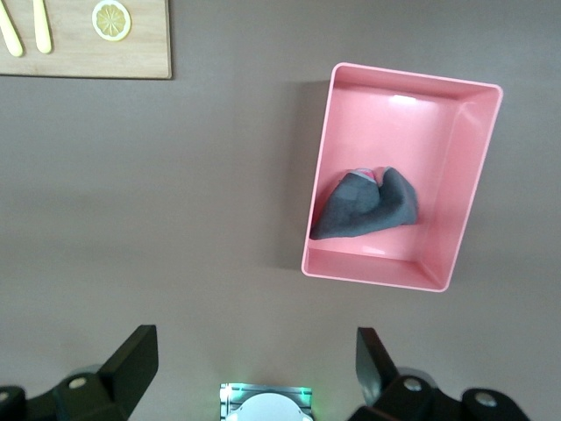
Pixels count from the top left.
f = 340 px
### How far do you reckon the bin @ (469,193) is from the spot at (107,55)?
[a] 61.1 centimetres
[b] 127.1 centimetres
[a] 61.1 centimetres

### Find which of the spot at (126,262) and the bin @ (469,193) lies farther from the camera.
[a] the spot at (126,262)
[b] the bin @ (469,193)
[a] the spot at (126,262)

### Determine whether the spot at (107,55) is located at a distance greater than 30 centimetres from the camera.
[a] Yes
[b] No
[a] Yes

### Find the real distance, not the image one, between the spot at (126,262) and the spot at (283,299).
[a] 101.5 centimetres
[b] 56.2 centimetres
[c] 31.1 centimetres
[c] 31.1 centimetres

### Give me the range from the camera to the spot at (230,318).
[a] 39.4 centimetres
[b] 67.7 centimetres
[b] 67.7 centimetres

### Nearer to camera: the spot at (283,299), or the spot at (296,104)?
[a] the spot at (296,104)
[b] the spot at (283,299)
[a] the spot at (296,104)

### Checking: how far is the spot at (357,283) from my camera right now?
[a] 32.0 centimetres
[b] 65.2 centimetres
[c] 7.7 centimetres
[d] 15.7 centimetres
[b] 65.2 centimetres

